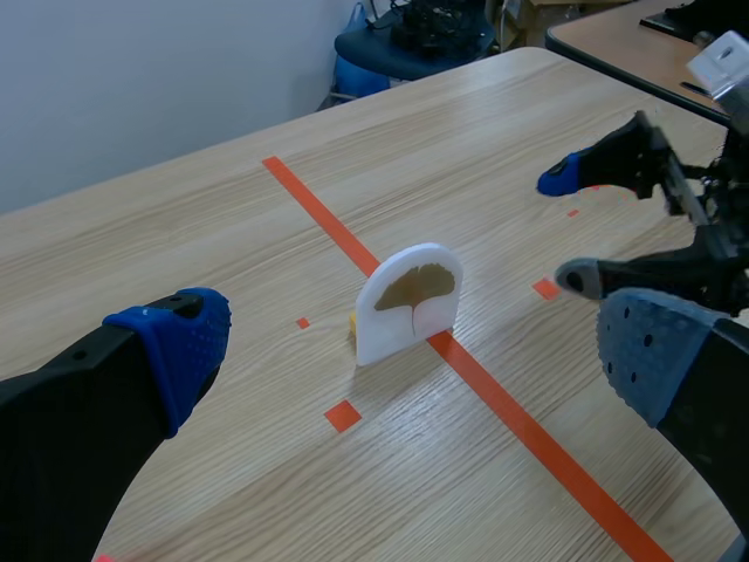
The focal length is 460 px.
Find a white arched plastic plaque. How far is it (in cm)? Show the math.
Location: (391, 330)
Endpoints: (356, 320), (462, 273)
Span in pixels = √((462 − 356)² + (320 − 273)²) = 116 px
Physical span ≈ 8.5 cm
Depth = focal length × physical span / span in pixels = 460 × 8.5 / 116 = 33.7 cm
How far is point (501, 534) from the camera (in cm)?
27.9
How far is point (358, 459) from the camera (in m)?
0.307
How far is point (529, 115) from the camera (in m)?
0.613
